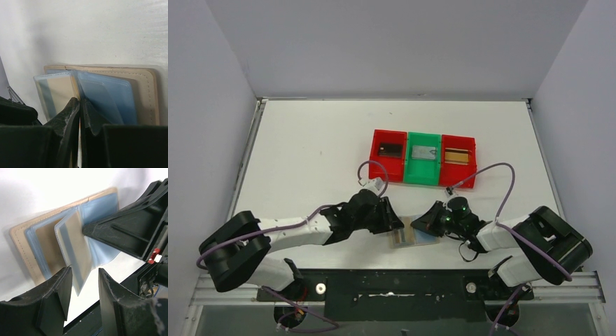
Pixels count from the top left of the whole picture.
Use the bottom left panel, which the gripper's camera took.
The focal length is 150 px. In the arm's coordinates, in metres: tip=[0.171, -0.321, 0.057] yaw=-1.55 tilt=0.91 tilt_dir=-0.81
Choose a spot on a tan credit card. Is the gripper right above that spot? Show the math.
Tan credit card: pixel (73, 239)
Going straight down, the gripper lands at: (57, 257)
Gap right in the picture ≈ 0.019 m
Gap up in the picture ≈ 0.021 m
Picture right, in the arm's axes = (cos(yaw), sin(yaw)) = (cos(-1.55), sin(-1.55)) = (0.021, -1.000)
Picture up, in the arm's axes = (-sin(yaw), cos(yaw)) = (1.000, 0.021)
Move = gap right × picture right + gap up × picture up = 0.019 × (0.021, -1.000) + 0.021 × (1.000, 0.021) = (0.021, -0.019) m
Target = tip + move = (0.171, -0.321) + (0.021, -0.019) = (0.192, -0.340) m
Length of the move = √(0.021² + (-0.019)²) = 0.028 m
Lined up (within 0.02 m)? 0.028 ≥ 0.02, so no
